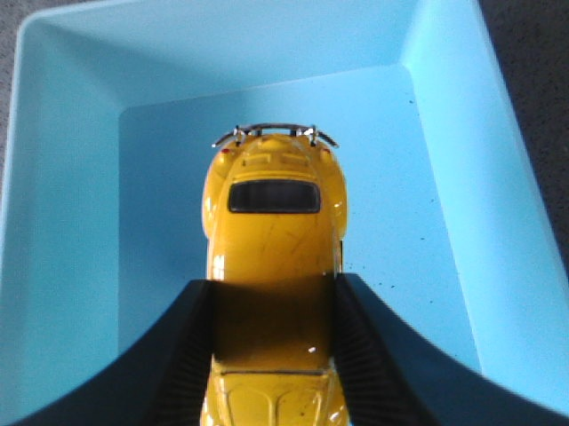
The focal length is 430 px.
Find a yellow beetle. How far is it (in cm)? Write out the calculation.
Pixel: (276, 206)
Opposite edges: (207, 274), (335, 274)
Apparent span = 335 − 207 = 128 px
True span ≈ 3.2 cm
Depth = focal length × true span / apparent span = 430 × 3.2 / 128 = 10.8 cm
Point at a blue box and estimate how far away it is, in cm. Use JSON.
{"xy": [127, 86], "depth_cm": 29.8}
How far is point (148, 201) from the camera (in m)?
0.31
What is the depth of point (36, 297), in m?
0.21
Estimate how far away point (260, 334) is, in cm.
10.5
